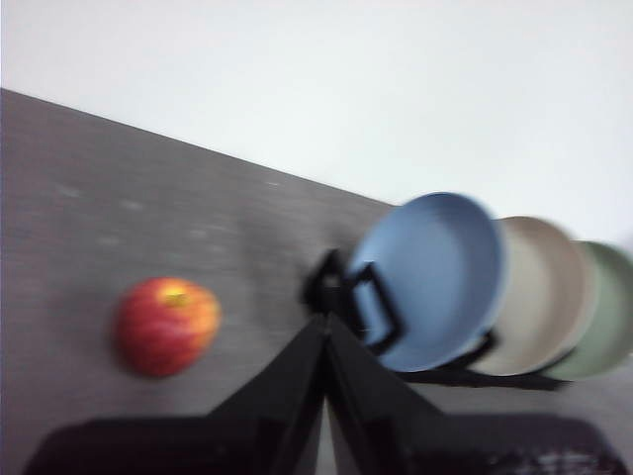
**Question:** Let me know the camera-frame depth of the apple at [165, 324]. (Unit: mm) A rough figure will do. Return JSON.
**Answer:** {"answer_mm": 351}

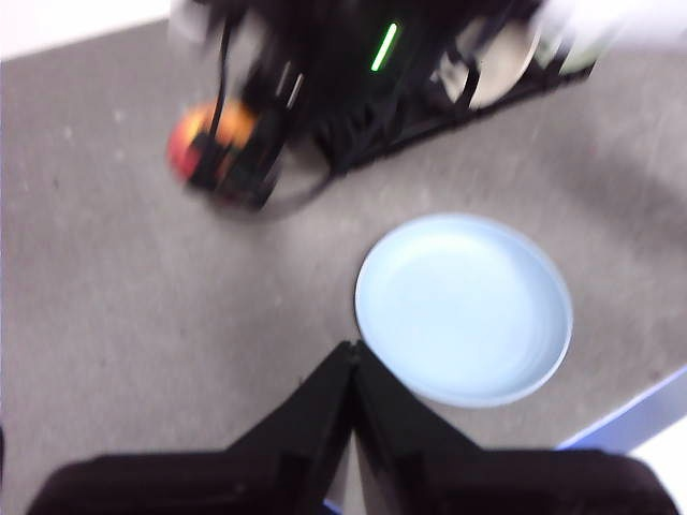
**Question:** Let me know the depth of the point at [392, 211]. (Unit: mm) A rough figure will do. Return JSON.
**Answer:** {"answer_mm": 543}

